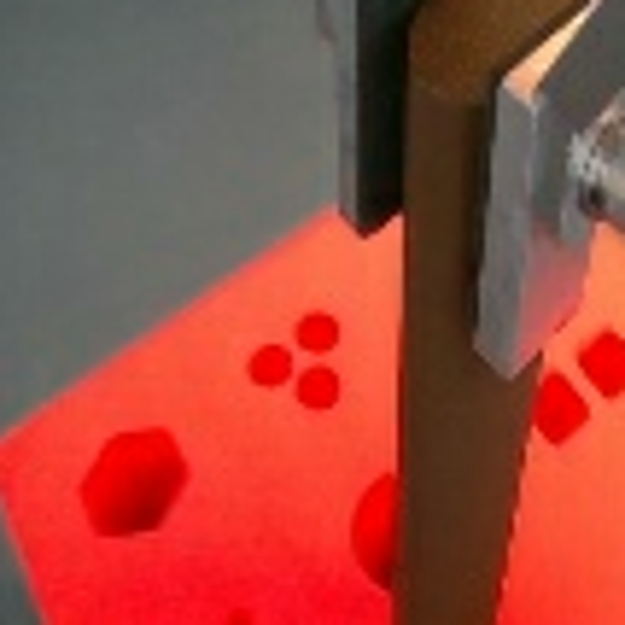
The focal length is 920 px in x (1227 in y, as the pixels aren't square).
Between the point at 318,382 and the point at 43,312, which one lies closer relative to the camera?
the point at 318,382

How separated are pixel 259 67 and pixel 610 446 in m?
0.287

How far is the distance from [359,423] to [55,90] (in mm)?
289

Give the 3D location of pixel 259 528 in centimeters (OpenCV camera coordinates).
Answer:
(-1.7, 5.4, 30.1)

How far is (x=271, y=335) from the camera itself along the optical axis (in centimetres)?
34.4

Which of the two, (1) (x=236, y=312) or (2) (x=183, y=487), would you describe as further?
(1) (x=236, y=312)

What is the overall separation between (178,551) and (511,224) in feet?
0.662

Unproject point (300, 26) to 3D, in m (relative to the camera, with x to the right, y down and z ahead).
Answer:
(-0.005, -0.120, 0.533)

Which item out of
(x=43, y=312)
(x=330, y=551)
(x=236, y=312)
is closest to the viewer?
(x=330, y=551)

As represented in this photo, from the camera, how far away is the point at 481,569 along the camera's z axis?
200 millimetres

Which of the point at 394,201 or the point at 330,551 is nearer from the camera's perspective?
the point at 394,201

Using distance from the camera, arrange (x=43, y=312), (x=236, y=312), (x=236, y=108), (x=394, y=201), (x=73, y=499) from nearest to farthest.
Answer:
1. (x=394, y=201)
2. (x=73, y=499)
3. (x=236, y=312)
4. (x=43, y=312)
5. (x=236, y=108)

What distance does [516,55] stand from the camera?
12.7 cm

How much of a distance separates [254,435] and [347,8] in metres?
0.202

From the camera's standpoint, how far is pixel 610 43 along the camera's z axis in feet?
0.366

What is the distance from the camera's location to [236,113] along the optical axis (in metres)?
0.499

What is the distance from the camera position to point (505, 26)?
0.131m

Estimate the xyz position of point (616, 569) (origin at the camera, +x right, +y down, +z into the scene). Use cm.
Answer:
(9.4, 6.0, 27.3)

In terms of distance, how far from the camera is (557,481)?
0.961 ft

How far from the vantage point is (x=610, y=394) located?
329mm

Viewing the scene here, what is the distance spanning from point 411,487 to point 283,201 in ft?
0.939

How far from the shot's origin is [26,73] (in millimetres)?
541
